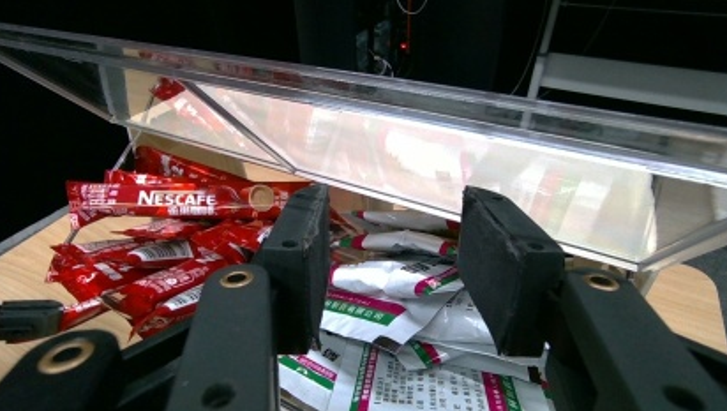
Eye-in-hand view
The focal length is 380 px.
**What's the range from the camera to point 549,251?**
7.1 cm.

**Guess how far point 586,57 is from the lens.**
156.3 cm.

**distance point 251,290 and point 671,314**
46.6 cm.

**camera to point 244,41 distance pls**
123.7 cm.

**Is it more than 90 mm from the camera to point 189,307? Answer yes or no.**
Yes.

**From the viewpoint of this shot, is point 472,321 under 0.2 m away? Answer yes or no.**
Yes.

